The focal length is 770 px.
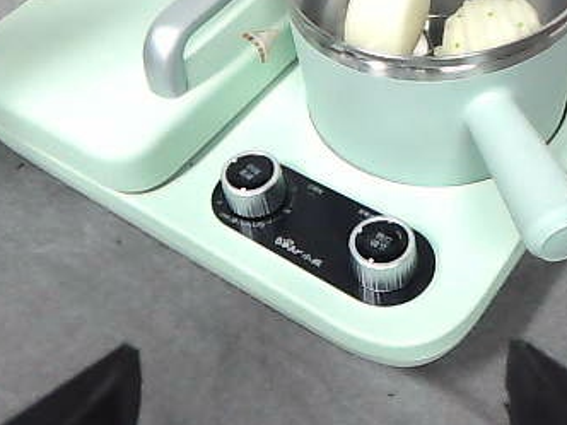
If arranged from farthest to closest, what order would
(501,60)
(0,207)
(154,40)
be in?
(0,207), (154,40), (501,60)

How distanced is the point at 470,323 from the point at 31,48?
312 millimetres

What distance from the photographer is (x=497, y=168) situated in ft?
1.136

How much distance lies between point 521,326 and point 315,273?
120mm

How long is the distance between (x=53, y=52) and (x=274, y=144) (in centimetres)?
14.9

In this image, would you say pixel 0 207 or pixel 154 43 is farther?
pixel 0 207

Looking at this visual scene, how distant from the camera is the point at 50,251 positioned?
0.499 meters

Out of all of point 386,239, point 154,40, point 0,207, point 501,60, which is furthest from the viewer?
point 0,207

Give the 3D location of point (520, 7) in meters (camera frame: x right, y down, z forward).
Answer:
(0.124, -0.108, 0.396)

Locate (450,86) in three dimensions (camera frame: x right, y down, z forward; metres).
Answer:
(0.078, -0.059, 0.356)

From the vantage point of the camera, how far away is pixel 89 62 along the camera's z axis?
0.465 meters

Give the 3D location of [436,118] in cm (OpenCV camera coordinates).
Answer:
(7.5, -4.6, 37.2)

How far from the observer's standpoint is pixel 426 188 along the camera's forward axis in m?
0.415

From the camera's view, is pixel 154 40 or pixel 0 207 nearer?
pixel 154 40

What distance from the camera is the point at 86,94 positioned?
1.479 feet

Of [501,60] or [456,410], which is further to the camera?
[456,410]

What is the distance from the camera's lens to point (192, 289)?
1.521ft

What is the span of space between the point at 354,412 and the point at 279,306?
0.067 metres

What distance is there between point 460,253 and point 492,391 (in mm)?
74

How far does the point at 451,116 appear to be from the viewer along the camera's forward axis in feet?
1.212

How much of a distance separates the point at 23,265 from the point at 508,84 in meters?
0.316

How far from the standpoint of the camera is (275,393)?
41.4cm

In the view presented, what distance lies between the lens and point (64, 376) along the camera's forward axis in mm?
442
